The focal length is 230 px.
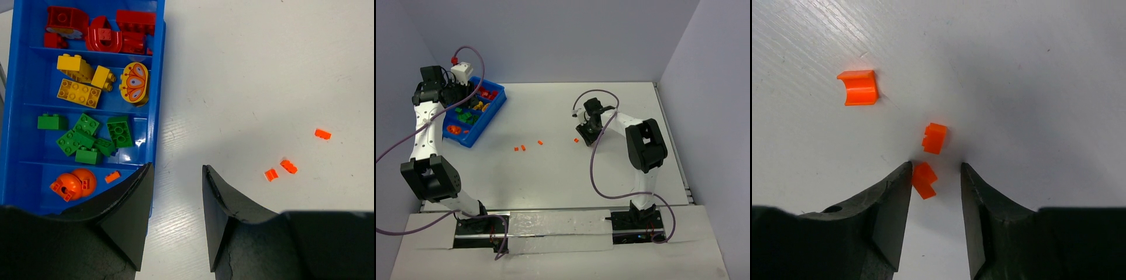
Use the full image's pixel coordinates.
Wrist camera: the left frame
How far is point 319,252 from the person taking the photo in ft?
0.099

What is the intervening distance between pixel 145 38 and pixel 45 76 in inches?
6.73

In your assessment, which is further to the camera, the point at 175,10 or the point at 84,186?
the point at 175,10

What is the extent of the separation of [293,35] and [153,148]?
315 mm

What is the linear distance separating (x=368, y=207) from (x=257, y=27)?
36.7 cm

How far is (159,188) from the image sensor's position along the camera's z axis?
0.385 metres

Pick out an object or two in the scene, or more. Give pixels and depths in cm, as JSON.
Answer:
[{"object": "bin", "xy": [158, 88], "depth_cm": 33.0}]

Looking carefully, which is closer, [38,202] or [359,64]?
[38,202]

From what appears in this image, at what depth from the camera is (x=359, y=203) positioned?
39.4cm

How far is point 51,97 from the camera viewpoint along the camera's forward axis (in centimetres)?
37.4

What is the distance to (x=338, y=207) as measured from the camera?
0.392 m

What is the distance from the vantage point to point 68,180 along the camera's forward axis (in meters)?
0.356

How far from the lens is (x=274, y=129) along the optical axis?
1.284 ft

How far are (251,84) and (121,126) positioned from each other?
0.750 ft

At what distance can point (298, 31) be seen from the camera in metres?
0.395

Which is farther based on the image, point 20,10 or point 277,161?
point 277,161

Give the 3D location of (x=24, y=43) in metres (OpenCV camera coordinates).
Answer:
(-0.223, -0.136, 0.313)

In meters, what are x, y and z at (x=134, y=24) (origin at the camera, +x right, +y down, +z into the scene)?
(-0.080, -0.182, 0.353)
